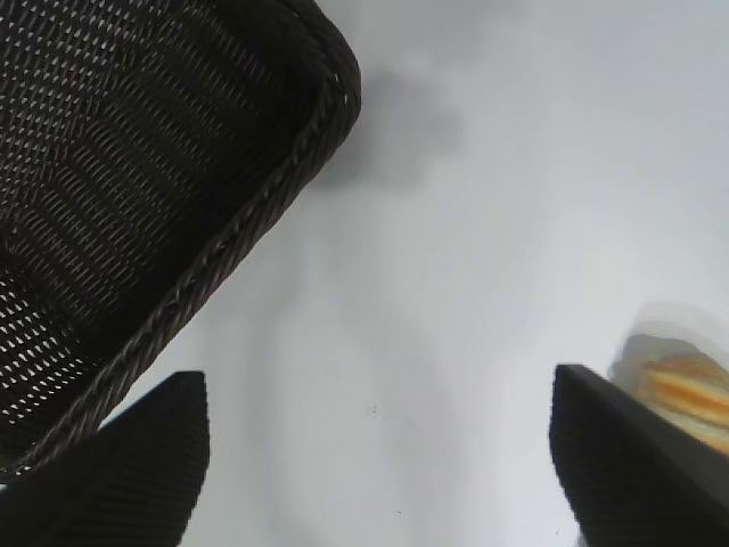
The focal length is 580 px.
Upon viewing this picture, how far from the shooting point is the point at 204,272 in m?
0.242

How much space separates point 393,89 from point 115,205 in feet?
0.551

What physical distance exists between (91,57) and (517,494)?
32.8cm

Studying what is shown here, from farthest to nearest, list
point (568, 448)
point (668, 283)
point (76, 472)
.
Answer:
point (668, 283)
point (568, 448)
point (76, 472)

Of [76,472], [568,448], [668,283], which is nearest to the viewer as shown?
[76,472]

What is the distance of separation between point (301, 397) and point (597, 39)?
253 millimetres

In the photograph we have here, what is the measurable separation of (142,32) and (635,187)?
0.898 feet

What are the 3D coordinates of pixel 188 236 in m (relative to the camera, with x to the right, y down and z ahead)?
(-0.098, -0.013, 0.318)

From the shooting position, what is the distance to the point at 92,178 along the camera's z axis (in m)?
0.328

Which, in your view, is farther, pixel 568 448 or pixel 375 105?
pixel 375 105

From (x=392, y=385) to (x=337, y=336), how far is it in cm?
4.2

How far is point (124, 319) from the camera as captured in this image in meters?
0.329

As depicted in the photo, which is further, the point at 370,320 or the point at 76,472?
the point at 370,320

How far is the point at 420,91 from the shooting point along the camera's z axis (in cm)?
32.4

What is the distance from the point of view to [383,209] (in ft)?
1.079

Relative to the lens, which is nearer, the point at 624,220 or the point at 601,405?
the point at 601,405

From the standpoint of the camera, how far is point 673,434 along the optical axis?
9.0 cm

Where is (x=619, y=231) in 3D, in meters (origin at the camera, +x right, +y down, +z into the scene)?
(0.130, -0.015, 0.304)

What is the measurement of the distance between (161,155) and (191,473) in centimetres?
24.5

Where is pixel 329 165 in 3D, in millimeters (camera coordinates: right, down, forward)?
(-22, -55, 335)

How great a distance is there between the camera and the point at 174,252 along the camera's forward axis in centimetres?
32.0

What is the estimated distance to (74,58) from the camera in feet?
1.024

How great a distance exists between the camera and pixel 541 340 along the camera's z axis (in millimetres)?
313
